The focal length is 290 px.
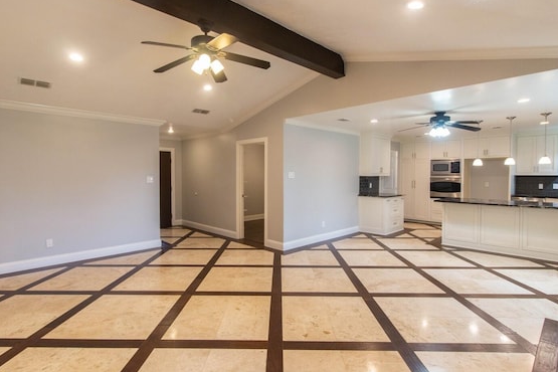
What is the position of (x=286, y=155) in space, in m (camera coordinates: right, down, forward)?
(0.12, -0.56, 5.26)

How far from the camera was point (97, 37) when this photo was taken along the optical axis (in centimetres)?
300

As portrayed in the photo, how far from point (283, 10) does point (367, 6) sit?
0.78 meters

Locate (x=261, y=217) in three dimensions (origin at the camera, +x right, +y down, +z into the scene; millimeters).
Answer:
(-554, 1011, 9191)

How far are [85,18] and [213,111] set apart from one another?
2.78 metres

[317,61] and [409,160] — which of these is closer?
[317,61]

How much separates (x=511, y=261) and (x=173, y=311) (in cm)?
511

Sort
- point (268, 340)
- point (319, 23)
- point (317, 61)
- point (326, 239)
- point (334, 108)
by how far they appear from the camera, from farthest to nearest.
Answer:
point (326, 239) > point (334, 108) > point (317, 61) > point (319, 23) > point (268, 340)

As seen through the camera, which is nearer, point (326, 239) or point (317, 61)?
point (317, 61)

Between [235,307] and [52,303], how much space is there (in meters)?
2.06

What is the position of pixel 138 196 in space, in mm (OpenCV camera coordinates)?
(-2625, 198, 5310)

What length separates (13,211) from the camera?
4.10 m

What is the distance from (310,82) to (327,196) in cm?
242

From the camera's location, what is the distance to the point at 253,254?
16.6 ft

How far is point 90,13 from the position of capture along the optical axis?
2.65m

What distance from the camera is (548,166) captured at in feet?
21.6

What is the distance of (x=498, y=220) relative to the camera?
5.18 meters

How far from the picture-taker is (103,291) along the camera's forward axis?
3482 mm

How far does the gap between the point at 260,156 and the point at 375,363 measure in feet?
24.2

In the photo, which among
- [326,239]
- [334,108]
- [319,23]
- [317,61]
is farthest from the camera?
[326,239]

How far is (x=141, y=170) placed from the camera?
5346 mm

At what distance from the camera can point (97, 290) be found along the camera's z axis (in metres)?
3.51

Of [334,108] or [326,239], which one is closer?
[334,108]
